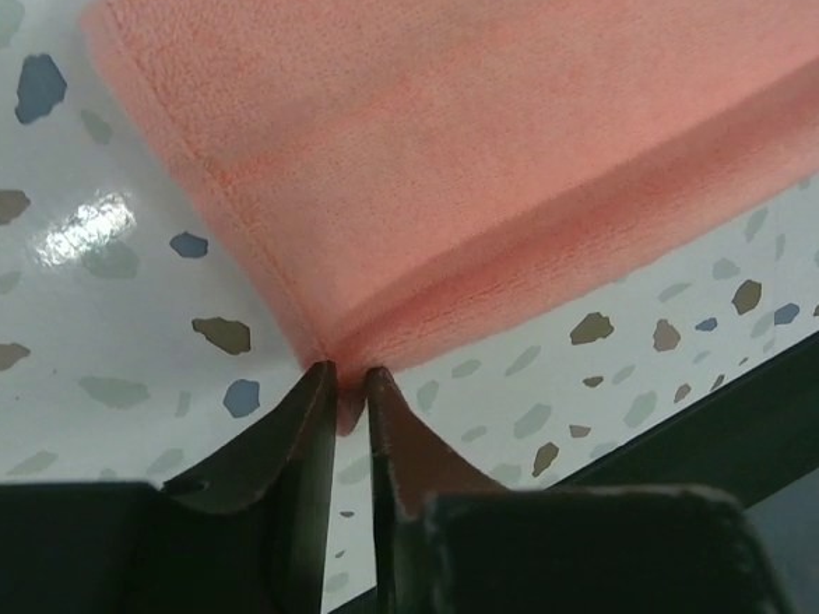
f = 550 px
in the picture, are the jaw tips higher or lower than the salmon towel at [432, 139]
Lower.
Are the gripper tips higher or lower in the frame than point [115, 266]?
Lower.
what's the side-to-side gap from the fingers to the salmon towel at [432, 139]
Right 0.023 m.
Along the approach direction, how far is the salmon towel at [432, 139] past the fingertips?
Roughly 0.048 m.
